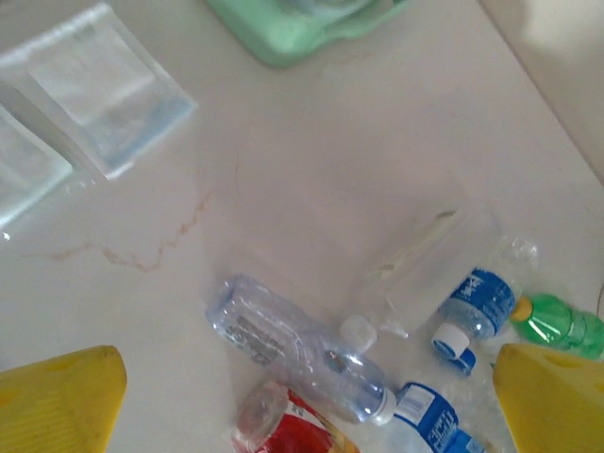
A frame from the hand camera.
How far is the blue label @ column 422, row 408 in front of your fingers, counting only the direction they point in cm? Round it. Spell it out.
Sixteen centimetres.
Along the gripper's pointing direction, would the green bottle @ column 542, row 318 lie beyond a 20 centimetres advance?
Yes.
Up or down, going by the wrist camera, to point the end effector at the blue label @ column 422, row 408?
Down.
